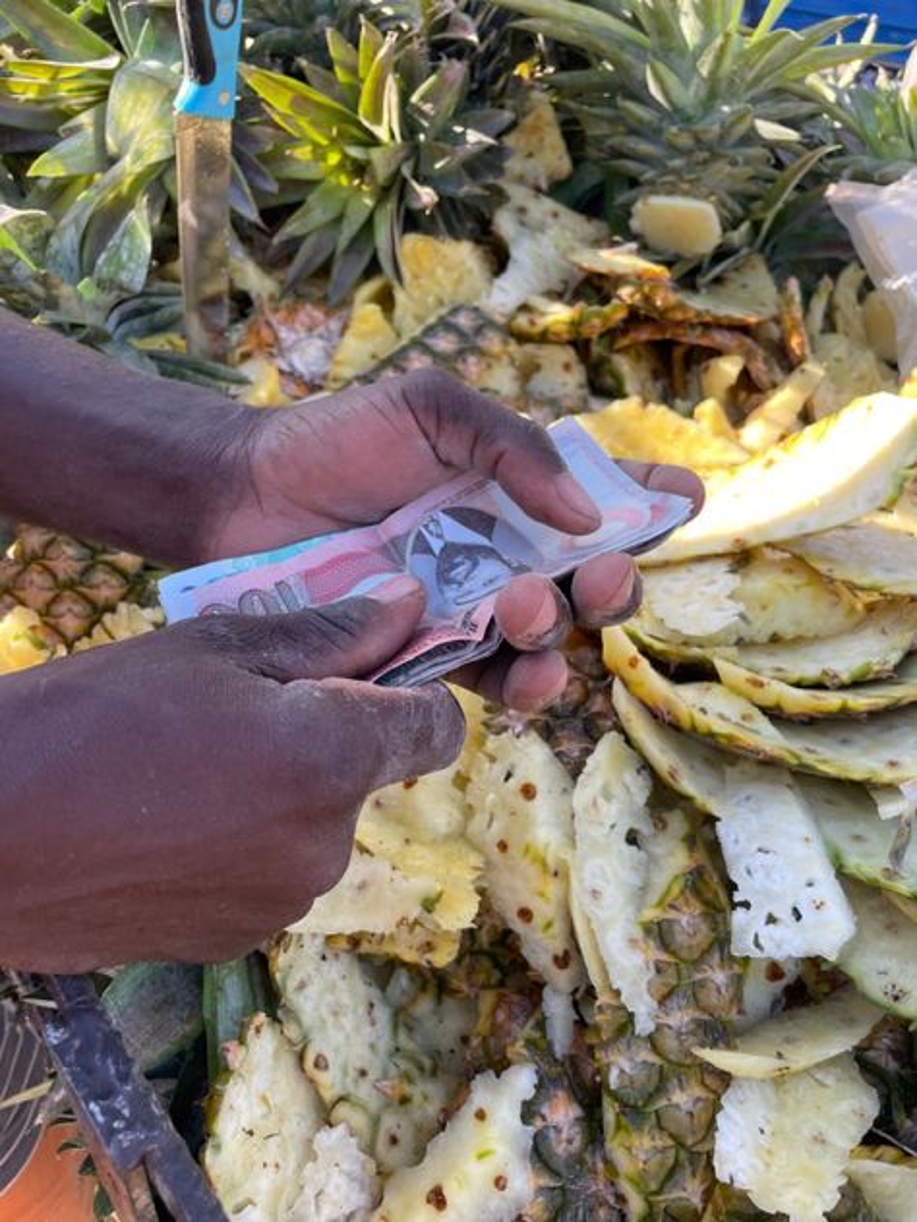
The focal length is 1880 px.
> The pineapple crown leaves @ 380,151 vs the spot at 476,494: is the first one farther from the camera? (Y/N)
Y
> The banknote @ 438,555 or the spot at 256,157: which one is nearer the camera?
banknote @ 438,555
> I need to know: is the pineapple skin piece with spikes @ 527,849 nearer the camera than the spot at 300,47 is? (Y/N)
Y
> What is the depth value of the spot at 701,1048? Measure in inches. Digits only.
21.4
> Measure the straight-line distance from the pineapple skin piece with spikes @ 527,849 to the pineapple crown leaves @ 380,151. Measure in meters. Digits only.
0.288
